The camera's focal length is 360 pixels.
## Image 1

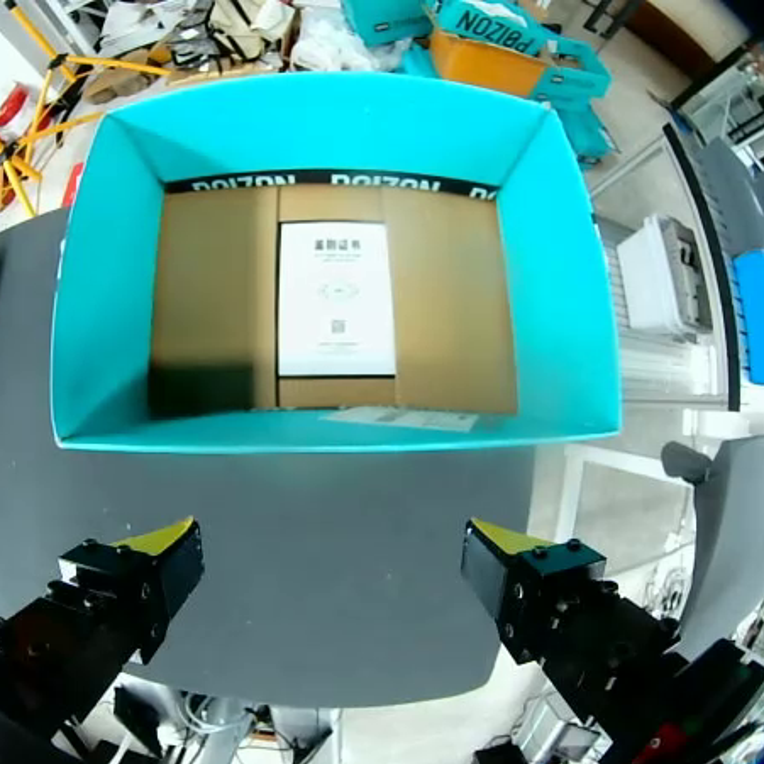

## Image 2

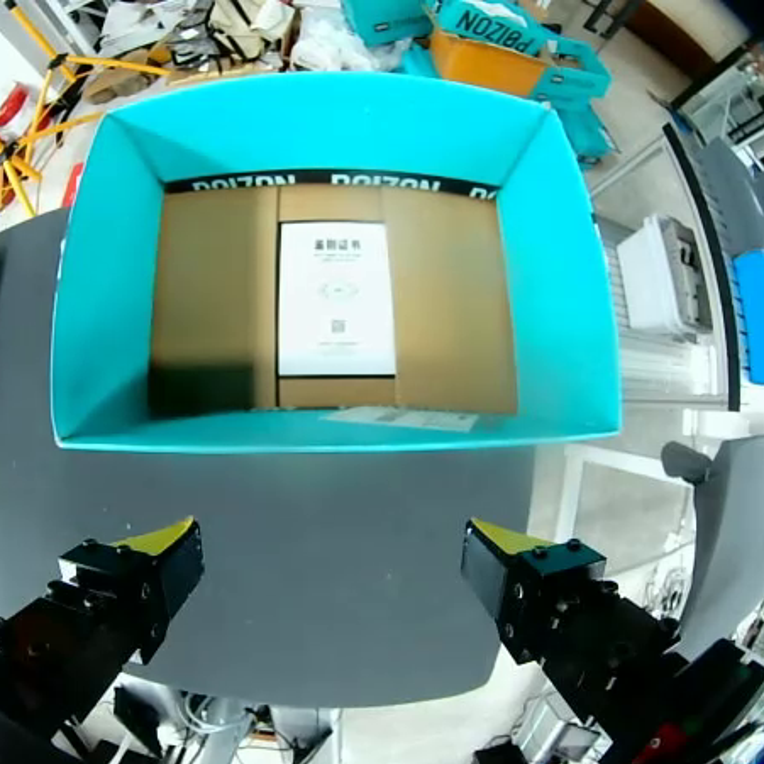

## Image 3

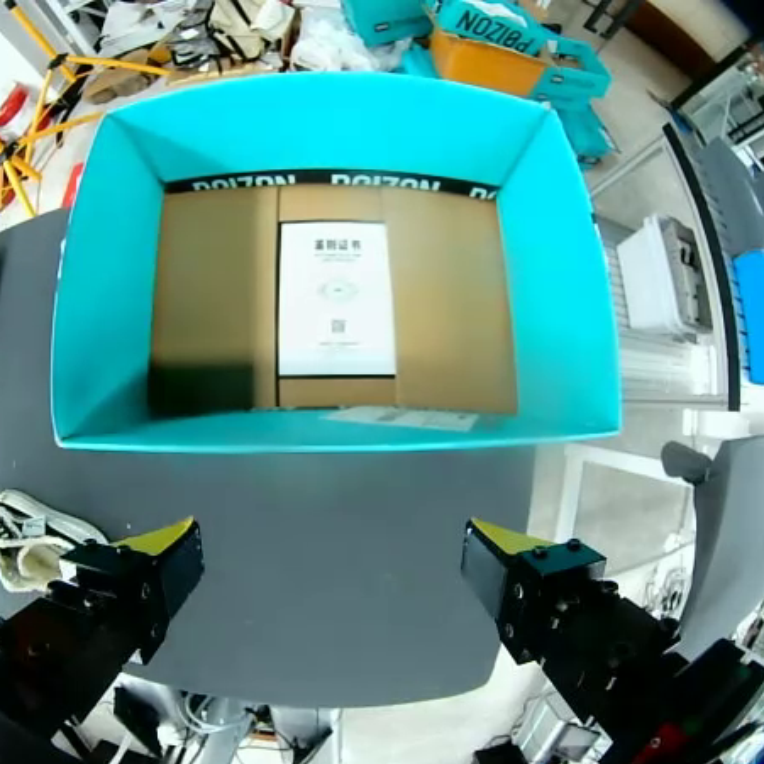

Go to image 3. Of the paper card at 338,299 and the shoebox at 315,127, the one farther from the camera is the paper card.
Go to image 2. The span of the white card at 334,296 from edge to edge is 11.3 centimetres.
